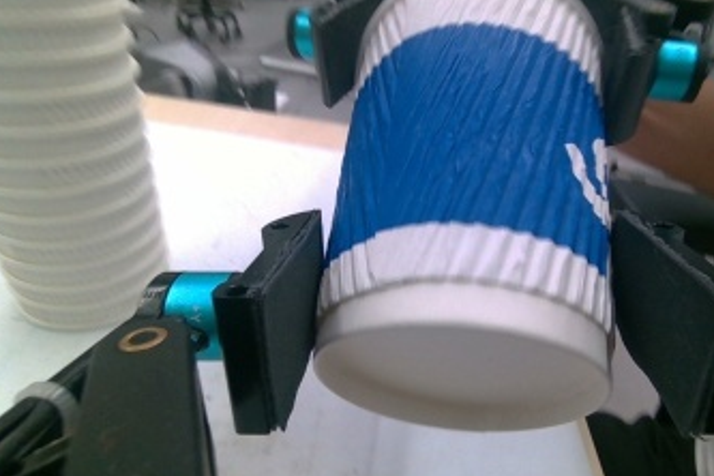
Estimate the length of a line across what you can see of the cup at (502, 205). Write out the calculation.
Physical span ≈ 5.4 cm
Edges: (337, 205), (607, 205)
Span in the image = 607 - 337 = 270 px
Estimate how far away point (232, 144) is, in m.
0.46
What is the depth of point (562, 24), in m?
0.11
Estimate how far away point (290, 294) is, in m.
0.08
